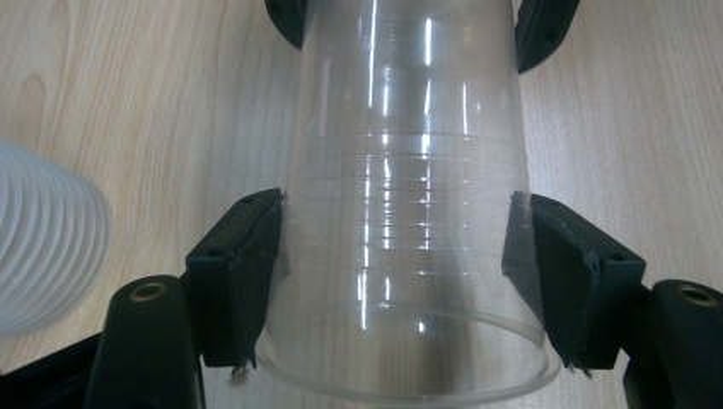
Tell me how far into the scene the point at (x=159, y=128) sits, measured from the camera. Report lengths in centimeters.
17.0 cm
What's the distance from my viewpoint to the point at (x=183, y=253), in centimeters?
15.0 cm
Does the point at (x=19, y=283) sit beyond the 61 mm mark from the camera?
Yes
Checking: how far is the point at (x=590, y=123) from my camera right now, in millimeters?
151 mm
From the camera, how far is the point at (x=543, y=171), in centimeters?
14.7 cm
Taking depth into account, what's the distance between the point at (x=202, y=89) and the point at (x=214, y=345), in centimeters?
13.8 cm
